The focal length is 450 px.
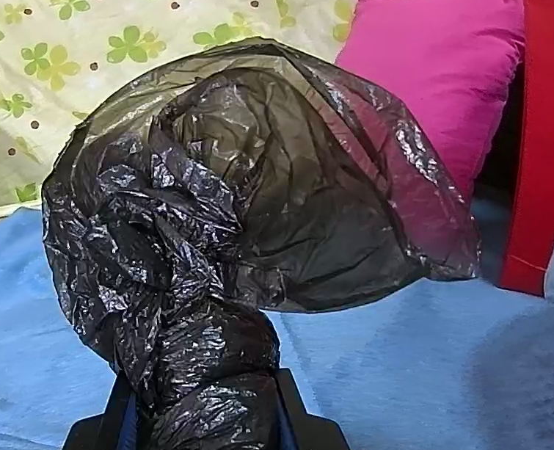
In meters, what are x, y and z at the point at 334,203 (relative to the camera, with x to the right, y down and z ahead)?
(0.012, -0.005, 0.096)

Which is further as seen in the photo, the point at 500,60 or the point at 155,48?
the point at 155,48

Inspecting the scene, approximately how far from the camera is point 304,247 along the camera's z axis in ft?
0.319

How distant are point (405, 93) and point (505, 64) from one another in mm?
141

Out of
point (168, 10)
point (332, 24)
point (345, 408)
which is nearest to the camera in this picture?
point (345, 408)

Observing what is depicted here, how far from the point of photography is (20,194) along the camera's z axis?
1.006m

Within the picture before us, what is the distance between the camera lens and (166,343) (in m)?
0.100

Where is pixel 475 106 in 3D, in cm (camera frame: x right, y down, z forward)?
(24.6, -14.7, 51.1)

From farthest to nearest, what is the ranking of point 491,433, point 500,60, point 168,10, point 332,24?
1. point 168,10
2. point 332,24
3. point 500,60
4. point 491,433

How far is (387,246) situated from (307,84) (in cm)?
3.9

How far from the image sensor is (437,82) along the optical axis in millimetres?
531

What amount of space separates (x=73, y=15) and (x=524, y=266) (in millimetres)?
1052

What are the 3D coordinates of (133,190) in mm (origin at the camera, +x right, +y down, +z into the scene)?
(-31, -8, 95)

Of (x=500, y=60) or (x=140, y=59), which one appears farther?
(x=140, y=59)

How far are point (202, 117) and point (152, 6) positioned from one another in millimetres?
1066

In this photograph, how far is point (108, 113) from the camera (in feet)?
0.325

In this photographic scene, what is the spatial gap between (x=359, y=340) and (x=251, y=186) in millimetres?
366

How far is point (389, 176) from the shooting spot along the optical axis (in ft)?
0.324

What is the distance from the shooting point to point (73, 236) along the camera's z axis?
0.331ft

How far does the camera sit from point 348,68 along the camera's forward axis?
27.58 inches

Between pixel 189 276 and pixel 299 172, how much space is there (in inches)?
1.30

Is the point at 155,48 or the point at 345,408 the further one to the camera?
the point at 155,48

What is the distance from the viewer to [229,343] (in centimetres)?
10.3
